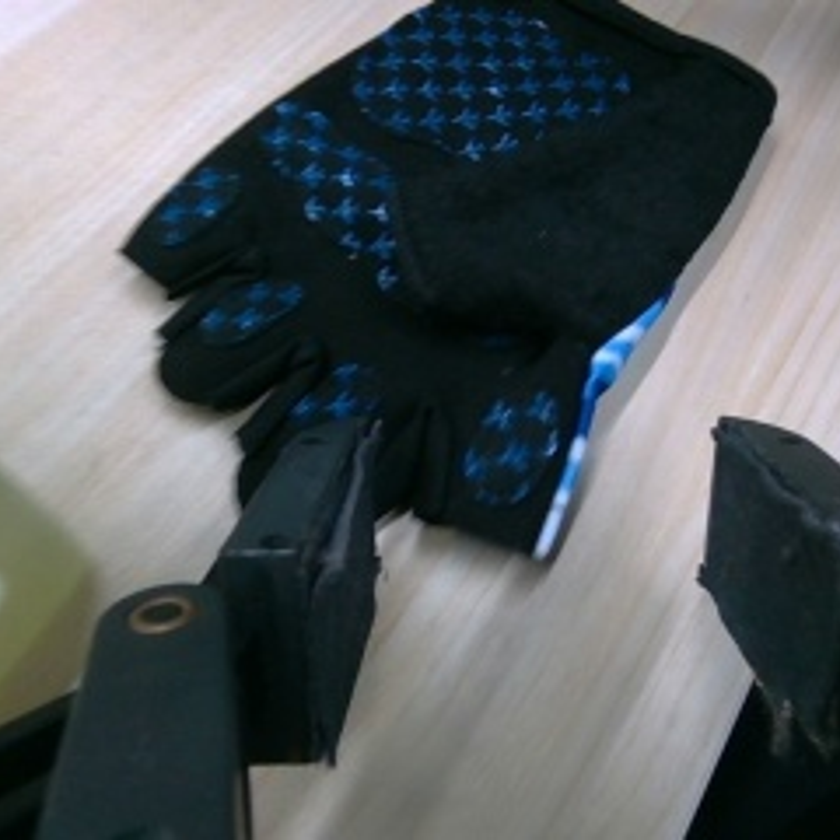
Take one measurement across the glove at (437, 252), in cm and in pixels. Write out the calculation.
True size ≈ 8.2 cm
Edge pixels: (225, 144), (627, 349)
Size in pixels = √((627 − 225)² + (349 − 144)²) = 451 px
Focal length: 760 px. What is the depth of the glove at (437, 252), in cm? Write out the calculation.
Distance = focal length × true size / size in pixels = 760 × 8.2 / 451 = 13.8 cm
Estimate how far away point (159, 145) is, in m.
0.154
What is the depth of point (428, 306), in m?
0.126
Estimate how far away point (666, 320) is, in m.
0.141
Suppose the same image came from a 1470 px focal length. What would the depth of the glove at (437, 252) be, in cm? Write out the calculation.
Distance = focal length × true size / size in pixels = 1470 × 8.2 / 451 = 26.7 cm
